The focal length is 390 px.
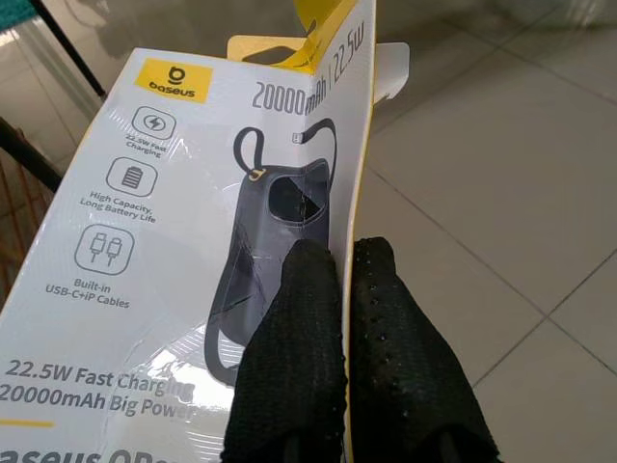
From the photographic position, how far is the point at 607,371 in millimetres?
632

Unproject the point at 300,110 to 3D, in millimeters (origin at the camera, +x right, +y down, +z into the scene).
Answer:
(-2, -43, 142)

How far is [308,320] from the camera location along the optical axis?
0.205ft

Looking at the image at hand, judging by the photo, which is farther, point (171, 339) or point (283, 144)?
point (283, 144)

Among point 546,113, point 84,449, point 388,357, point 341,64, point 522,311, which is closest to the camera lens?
point 388,357

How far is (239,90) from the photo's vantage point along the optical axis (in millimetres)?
146

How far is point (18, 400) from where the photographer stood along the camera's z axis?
93mm

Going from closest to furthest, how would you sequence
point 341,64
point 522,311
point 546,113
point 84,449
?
point 84,449 → point 341,64 → point 522,311 → point 546,113

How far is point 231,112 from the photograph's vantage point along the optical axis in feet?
0.466

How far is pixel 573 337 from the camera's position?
0.663 m

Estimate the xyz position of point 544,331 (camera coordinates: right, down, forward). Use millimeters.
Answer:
(412, 177, 675)

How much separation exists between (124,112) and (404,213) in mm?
741

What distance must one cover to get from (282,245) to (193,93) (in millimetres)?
70

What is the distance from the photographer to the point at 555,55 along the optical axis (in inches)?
37.63

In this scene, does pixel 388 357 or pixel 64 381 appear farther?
pixel 64 381

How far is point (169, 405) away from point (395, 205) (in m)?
0.780

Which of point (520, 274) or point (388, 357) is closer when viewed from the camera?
point (388, 357)

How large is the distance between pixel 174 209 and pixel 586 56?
116.3 cm

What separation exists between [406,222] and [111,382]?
766mm

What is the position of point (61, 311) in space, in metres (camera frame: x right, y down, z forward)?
(-0.065, 0.022, 0.104)

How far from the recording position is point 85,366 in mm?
98

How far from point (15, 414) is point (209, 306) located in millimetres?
52

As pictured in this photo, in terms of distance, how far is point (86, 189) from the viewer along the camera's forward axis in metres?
0.120
